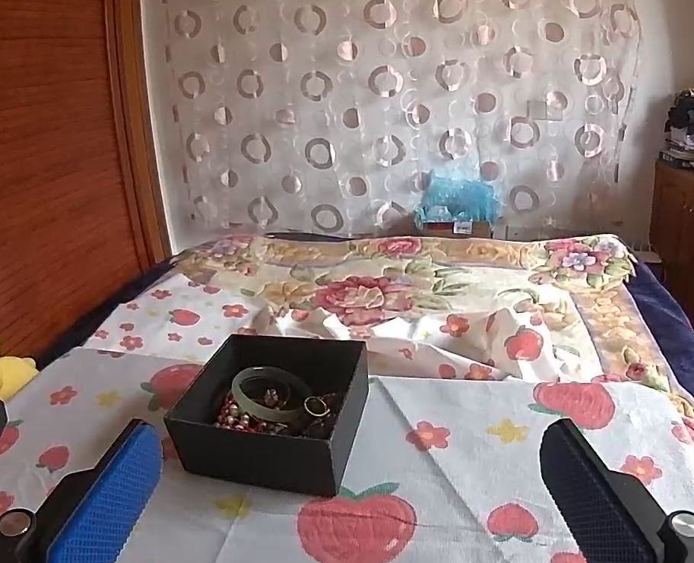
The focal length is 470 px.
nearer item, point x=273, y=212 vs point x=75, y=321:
Point x=75, y=321
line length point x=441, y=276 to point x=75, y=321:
1.0 meters
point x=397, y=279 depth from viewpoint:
1.3 meters
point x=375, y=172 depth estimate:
2.1 meters
